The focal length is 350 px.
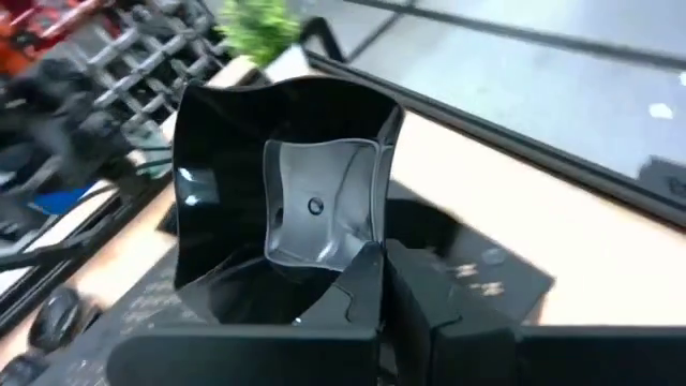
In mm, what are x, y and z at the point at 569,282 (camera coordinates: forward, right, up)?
(302, 198, -77)

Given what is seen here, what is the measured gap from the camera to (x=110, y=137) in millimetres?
389

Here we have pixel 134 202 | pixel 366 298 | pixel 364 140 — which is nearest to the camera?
pixel 366 298

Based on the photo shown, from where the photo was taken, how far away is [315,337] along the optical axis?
0.03m

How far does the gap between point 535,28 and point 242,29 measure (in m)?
1.69

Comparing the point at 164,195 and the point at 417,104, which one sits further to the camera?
the point at 164,195

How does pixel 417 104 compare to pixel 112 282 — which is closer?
pixel 417 104

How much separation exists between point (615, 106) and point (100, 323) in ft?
5.54

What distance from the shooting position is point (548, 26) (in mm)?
1659

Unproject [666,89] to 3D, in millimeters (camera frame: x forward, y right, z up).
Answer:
(1286, 1204, 393)

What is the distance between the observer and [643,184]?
307 mm

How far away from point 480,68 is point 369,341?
1.88 metres

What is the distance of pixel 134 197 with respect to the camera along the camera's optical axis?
58.2 cm

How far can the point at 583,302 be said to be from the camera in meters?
0.29

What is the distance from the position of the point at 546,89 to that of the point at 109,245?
5.399 ft

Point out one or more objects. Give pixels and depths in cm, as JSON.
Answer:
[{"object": "square wavy-rimmed plate", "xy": [327, 188], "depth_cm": 13.3}]

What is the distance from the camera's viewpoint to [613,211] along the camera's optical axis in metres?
0.32

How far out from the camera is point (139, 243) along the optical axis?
1.766ft
